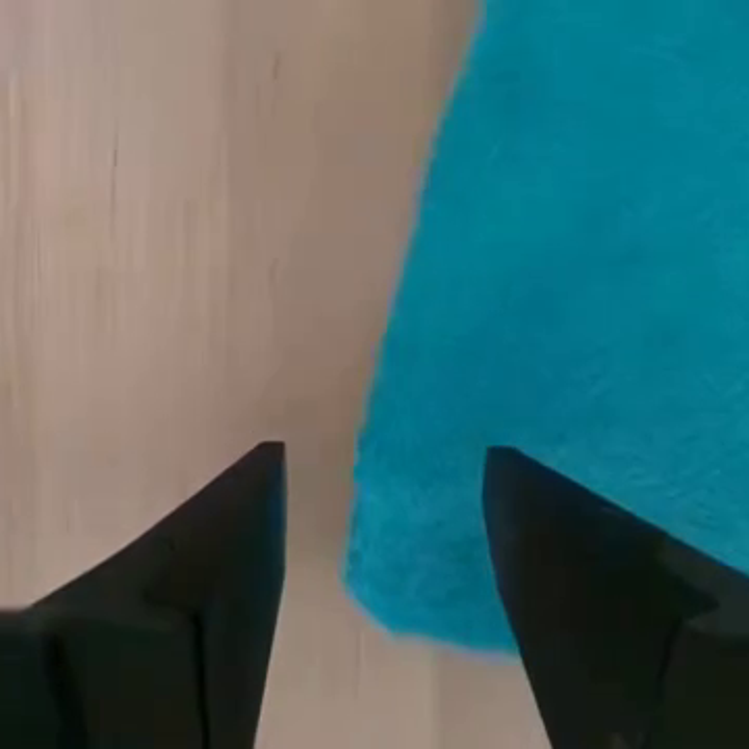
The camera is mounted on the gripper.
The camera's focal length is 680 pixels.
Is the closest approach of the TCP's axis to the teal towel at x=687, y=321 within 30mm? No
